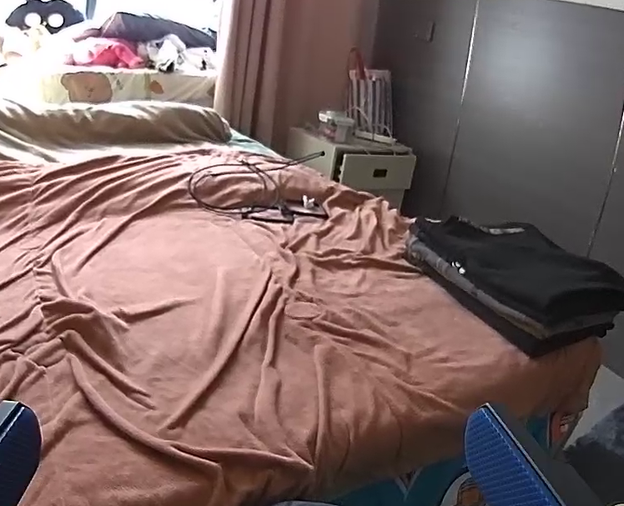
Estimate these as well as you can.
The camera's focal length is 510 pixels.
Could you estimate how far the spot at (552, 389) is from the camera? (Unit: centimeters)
72.7 centimeters.

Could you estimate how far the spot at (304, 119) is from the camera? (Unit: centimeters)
224.3 centimeters.

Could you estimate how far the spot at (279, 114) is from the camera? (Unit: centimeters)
217.1 centimeters.

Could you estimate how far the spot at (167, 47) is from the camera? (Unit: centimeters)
202.1 centimeters.

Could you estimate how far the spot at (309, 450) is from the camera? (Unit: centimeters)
47.4 centimeters.

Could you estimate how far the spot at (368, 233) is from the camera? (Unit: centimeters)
106.3 centimeters.

